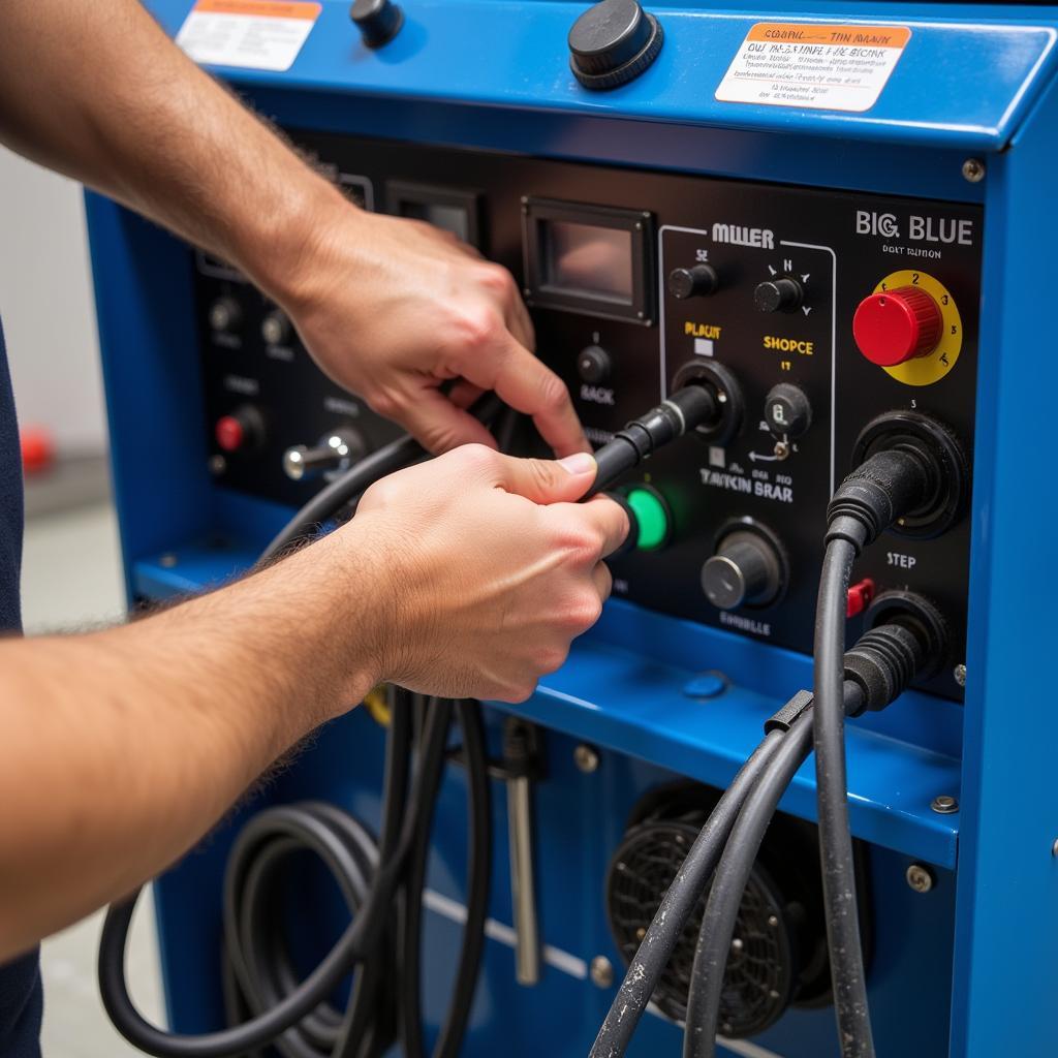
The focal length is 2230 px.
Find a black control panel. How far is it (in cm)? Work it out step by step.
Position in the image: (652, 335)
Edges: (196, 276), (969, 413)
Size in the image = sqrt((969 - 196)**2 + (413 - 276)**2) = 785 px
Actual size ~ 39.7 cm
Depth = focal length * actual size / size in the image = 2230 * 39.7 / 785 = 112.8 cm
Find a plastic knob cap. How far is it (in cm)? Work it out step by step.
Position in the image: (897, 325)
Edges: (853, 338), (939, 313)
Size in the image = sqrt((939 - 853)**2 + (338 - 313)**2) = 90 px
Actual size ~ 4.1 cm
Depth = focal length * actual size / size in the image = 2230 * 4.1 / 90 = 101.6 cm
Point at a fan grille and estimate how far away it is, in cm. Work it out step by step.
Position in the image: (749, 942)
Edges: (620, 847), (785, 1008)
Size in the image = sqrt((785 - 620)**2 + (1008 - 847)**2) = 231 px
Actual size ~ 12.3 cm
Depth = focal length * actual size / size in the image = 2230 * 12.3 / 231 = 118.7 cm
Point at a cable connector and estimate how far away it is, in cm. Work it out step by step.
Position in the image: (653, 433)
Edges: (589, 493), (710, 392)
Size in the image = sqrt((710 - 589)**2 + (493 - 392)**2) = 158 px
Actual size ~ 7.9 cm
Depth = focal length * actual size / size in the image = 2230 * 7.9 / 158 = 111.5 cm
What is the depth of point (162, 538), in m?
1.444
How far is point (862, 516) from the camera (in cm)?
100.8
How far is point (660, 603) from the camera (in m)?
1.207
